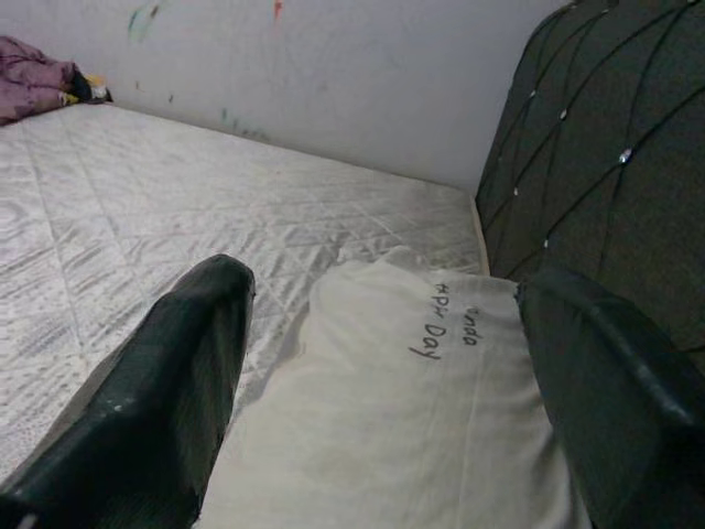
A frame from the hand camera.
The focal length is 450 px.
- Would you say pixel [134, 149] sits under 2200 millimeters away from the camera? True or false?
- True.
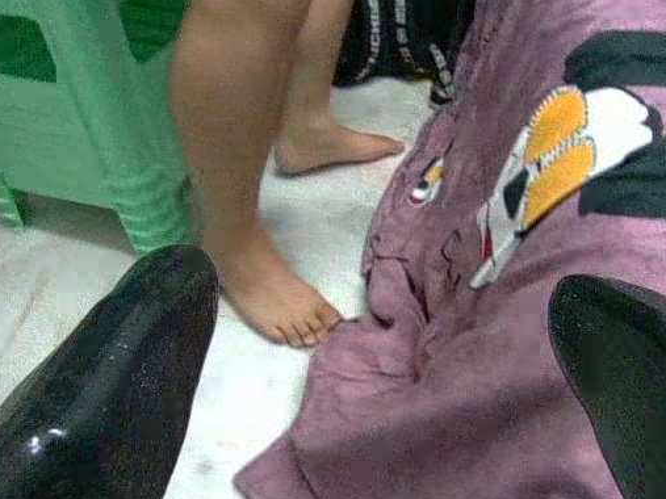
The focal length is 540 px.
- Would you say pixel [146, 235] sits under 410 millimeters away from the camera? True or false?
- False.
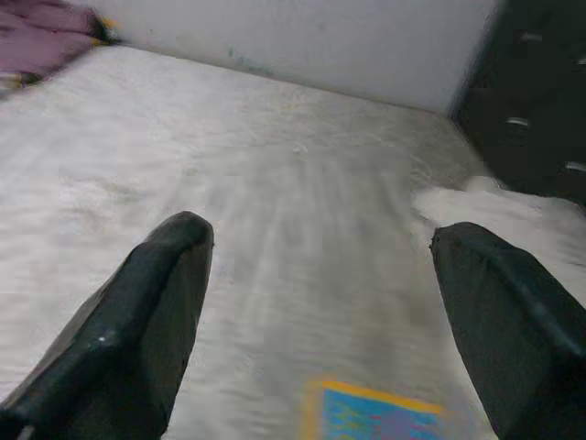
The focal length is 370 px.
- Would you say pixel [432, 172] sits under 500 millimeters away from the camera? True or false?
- False.
